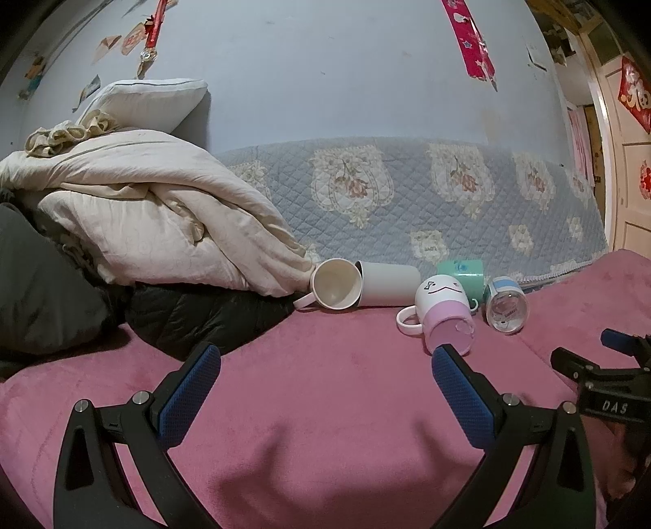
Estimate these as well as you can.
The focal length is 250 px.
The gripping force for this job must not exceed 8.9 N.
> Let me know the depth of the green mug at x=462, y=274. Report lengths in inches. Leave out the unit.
15.5
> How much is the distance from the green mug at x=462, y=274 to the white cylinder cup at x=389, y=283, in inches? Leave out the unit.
5.3
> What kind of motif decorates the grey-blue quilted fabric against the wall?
Floral medallions
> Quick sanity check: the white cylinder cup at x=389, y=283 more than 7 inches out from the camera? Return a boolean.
true
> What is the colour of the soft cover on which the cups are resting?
The soft cover is pink.
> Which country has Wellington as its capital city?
Wellington is the capital city of New Zealand.
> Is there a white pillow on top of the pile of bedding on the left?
Yes, a white pillow lies on top of the pile of bedding.
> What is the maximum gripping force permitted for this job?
8.9 N
